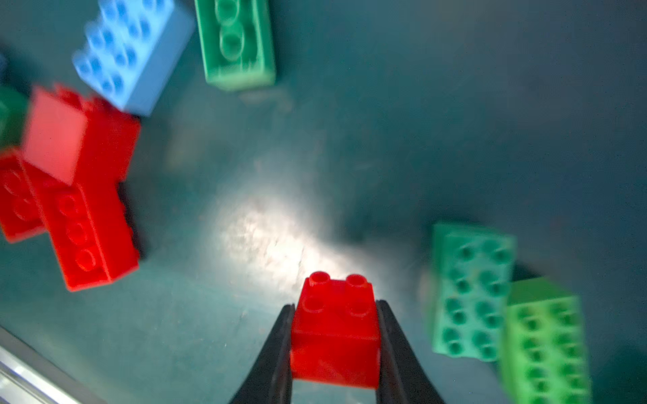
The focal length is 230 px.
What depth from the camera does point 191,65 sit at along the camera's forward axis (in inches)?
5.53

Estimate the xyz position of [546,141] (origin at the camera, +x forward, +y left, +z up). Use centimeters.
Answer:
(12.6, -12.3, 2.4)

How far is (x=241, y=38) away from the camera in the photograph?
118 millimetres

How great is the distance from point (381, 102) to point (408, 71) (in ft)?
0.069

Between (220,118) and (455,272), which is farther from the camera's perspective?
(220,118)

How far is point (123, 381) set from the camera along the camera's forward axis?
0.173 m

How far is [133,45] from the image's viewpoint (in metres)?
0.123

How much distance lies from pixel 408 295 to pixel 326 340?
3.47 inches

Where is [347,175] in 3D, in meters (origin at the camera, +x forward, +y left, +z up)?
(0.138, -0.014, 0.007)

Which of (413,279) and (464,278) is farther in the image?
(413,279)

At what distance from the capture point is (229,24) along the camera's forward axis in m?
0.115

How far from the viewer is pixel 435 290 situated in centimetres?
13.3

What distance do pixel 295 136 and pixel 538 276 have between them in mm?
166

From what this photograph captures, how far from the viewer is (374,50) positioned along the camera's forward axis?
129 mm

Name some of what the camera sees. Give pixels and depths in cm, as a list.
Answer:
- small red studded plastic brick [334, 335]: 7.5 cm

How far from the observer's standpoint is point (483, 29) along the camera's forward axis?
12.3cm

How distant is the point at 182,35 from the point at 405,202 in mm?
159
